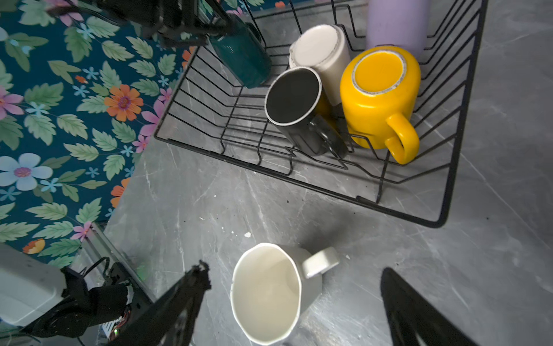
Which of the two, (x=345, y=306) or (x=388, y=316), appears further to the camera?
(x=345, y=306)

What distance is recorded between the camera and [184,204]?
0.448 meters

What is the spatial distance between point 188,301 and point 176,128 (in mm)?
573

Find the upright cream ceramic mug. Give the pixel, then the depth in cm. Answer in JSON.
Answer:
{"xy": [266, 295], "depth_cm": 24.6}

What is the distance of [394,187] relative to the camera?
0.896 feet

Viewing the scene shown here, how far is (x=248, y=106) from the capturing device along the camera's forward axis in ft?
1.490

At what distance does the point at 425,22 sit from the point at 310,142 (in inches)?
8.17

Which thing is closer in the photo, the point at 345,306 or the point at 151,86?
the point at 345,306

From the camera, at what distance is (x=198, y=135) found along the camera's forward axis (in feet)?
1.653

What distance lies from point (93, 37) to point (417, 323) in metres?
0.820

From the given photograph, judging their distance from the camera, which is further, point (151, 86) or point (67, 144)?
point (151, 86)

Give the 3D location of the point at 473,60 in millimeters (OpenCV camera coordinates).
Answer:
(167, -91, 176)

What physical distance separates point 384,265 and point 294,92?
0.775 feet

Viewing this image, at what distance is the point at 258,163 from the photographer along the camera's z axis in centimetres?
38.7

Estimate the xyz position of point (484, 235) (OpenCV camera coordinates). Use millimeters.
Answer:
(219, 73, 219)

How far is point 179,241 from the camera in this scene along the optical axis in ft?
1.375

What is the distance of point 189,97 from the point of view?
0.580 meters

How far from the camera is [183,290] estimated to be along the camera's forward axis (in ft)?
0.280
